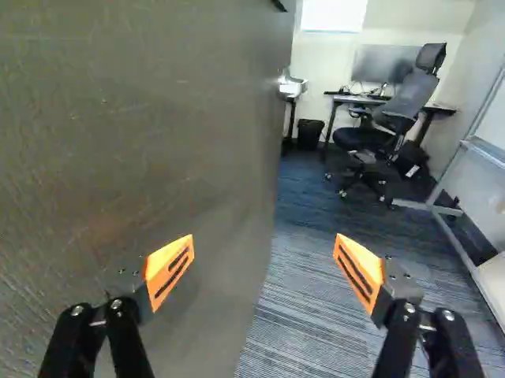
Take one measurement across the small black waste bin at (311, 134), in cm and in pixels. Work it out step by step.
Actual size ≈ 30.7 cm
Edge pixels: (298, 134), (320, 135)
Apparent size = √((320 - 298)² + (135 - 134)²) = 22 px
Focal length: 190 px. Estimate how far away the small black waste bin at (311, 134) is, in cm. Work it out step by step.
Distance = focal length × actual size / apparent size = 190 × 30.7 / 22 = 265.1 cm
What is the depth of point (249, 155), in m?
0.396
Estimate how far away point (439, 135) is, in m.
2.085
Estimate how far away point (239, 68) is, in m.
0.276
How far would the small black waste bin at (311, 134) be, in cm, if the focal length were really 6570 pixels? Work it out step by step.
Distance = focal length × actual size / apparent size = 6570 × 30.7 / 22 = 9168.1 cm
